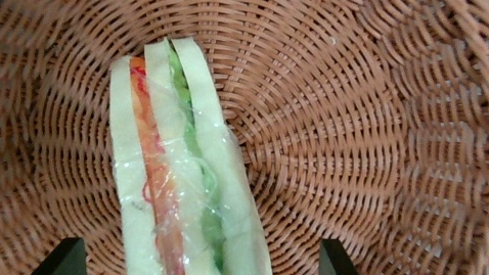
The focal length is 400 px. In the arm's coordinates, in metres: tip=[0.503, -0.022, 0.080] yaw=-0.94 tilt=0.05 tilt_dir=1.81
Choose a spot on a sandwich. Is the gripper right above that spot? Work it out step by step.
Sandwich: pixel (186, 216)
Spot straight below the gripper: (205, 244)
Gap right in the picture ≈ -0.005 m
Gap up in the picture ≈ 0.019 m
Picture right, in the arm's axes = (cos(yaw), sin(yaw)) = (cos(-0.94), sin(-0.94)) = (0.590, -0.808)
Picture up, in the arm's axes = (-sin(yaw), cos(yaw)) = (0.808, 0.590)
Move = gap right * picture right + gap up * picture up = -0.005 * (0.590, -0.808) + 0.019 * (0.808, 0.590) = (0.012, 0.015) m
New position = tip + move = (0.503, -0.022) + (0.012, 0.015) = (0.515, -0.007) m
Length of the move = sqrt(0.012^2 + 0.015^2) = 0.019 m
Lined up (within 0.02 m)? 0.019 < 0.02, so yes
